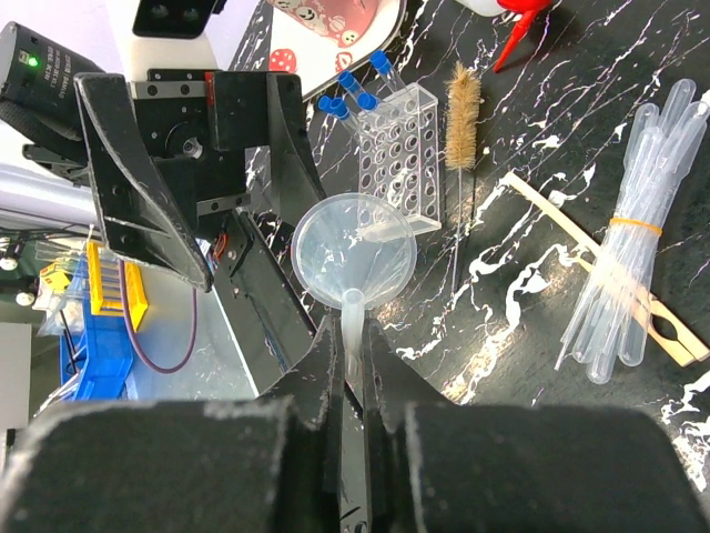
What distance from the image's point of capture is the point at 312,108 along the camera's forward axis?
22.45 inches

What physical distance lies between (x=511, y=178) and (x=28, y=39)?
33.3 centimetres

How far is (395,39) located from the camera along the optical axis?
47.6cm

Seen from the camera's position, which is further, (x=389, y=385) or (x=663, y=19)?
(x=663, y=19)

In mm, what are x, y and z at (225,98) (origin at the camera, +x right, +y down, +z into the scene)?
(-85, -110, 274)

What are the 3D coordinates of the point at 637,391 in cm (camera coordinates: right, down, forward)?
(17.0, 7.3, 26.3)

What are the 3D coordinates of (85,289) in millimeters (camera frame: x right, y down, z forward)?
(-601, 40, 946)

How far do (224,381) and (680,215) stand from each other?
554mm

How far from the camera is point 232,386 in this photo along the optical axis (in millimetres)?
597

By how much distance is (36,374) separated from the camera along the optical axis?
224.5 centimetres

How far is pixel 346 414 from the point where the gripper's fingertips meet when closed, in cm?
30.9

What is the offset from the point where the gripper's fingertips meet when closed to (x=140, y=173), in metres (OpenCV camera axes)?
(-0.111, -0.070, 0.073)

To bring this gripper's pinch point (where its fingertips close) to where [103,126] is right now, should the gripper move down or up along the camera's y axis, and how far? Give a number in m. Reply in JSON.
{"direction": "up", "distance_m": 0.092}

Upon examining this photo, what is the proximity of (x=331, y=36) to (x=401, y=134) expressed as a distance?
174 millimetres

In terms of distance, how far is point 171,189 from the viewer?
26.7 cm

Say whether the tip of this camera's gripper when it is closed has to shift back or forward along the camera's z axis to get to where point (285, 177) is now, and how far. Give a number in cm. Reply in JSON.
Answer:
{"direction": "forward", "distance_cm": 15.4}

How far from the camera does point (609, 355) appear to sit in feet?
0.804

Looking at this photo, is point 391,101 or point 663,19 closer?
point 663,19

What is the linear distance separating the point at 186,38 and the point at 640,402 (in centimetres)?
34.9

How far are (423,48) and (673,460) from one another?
47.9 cm

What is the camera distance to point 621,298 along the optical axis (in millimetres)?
247

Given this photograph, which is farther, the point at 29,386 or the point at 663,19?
the point at 29,386

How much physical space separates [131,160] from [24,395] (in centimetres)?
260.7

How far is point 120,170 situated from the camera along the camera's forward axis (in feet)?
0.777

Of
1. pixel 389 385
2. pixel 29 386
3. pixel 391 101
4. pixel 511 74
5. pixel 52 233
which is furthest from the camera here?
pixel 29 386

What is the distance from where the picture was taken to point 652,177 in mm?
245

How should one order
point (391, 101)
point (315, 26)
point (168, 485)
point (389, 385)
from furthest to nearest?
point (315, 26)
point (391, 101)
point (389, 385)
point (168, 485)
